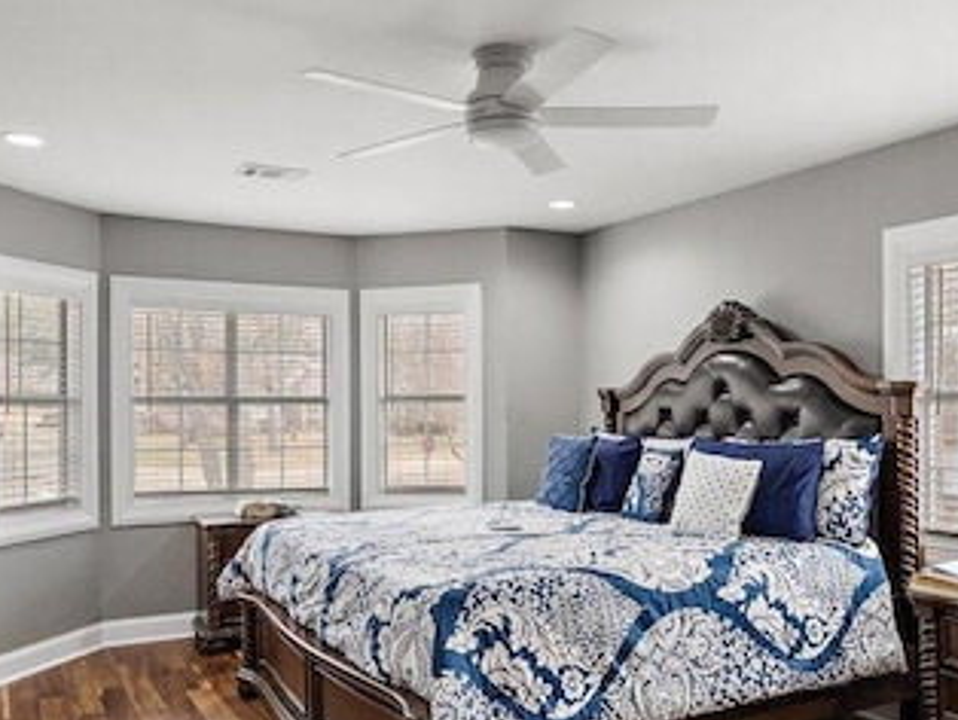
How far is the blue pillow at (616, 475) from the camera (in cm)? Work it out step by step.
Endpoints: (618, 436), (606, 513)
Actual size ≈ 40.2 cm
Apparent size = √((618 − 606)² + (513 − 436)²) = 78 px
Focal length ≈ 940 px
Distance = focal length × actual size ÷ apparent size = 940 × 40.2 ÷ 78 = 484.5 cm
